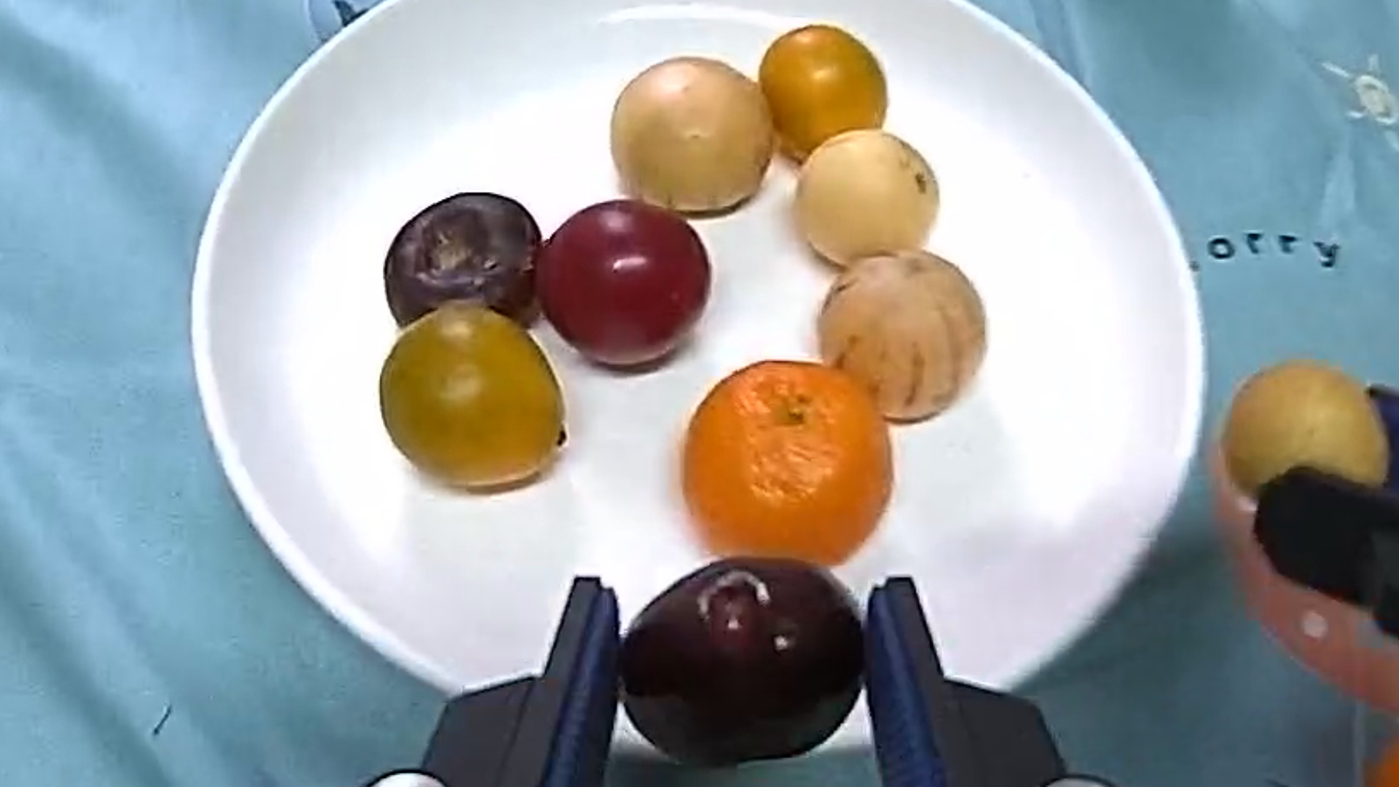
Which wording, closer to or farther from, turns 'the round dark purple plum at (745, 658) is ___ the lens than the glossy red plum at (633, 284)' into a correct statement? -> closer to
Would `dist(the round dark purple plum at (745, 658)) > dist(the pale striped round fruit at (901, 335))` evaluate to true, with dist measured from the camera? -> no
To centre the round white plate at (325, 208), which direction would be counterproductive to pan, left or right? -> right
